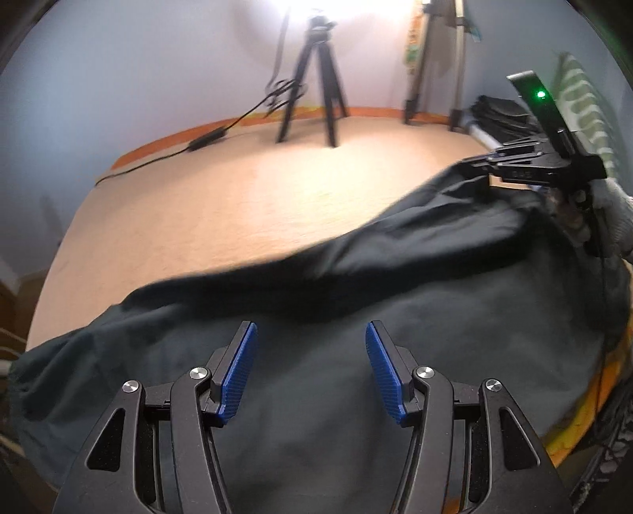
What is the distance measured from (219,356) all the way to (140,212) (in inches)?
10.07

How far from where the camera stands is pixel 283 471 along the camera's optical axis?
80 mm

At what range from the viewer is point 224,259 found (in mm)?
189

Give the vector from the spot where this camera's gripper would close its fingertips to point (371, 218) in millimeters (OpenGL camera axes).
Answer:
(53, 75, -83)

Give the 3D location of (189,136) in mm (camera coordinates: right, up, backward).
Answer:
(-227, 234, -364)

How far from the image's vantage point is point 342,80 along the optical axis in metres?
0.364

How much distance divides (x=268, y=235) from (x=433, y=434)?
0.184 meters

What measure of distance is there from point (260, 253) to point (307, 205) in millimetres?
68

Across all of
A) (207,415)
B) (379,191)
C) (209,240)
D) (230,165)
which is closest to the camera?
(207,415)

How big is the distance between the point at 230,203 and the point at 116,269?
0.458ft

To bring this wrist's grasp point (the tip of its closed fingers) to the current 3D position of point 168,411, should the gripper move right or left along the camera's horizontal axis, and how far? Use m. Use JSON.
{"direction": "left", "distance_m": 0.045}

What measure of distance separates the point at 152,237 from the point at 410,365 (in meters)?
0.247

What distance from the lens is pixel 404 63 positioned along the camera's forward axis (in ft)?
1.069

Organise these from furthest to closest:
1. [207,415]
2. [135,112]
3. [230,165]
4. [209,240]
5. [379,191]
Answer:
[135,112]
[230,165]
[379,191]
[209,240]
[207,415]

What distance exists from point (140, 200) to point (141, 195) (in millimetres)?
14

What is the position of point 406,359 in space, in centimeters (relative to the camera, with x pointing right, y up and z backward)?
(3.4, -3.5, -8.0)

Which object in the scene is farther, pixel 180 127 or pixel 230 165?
pixel 180 127

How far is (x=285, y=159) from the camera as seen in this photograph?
28.0 cm

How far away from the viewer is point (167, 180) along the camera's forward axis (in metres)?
0.273

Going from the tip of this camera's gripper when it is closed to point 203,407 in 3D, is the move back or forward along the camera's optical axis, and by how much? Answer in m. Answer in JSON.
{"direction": "back", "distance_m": 0.072}

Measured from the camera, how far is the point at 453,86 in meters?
0.369

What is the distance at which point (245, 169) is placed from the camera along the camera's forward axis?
27.1cm

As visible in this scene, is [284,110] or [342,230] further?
[284,110]

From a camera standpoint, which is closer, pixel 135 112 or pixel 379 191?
pixel 379 191

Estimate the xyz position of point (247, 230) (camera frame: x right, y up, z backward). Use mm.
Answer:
(-58, 29, -208)

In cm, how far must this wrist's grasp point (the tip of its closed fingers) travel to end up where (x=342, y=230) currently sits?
10.0

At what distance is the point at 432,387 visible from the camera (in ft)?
0.208
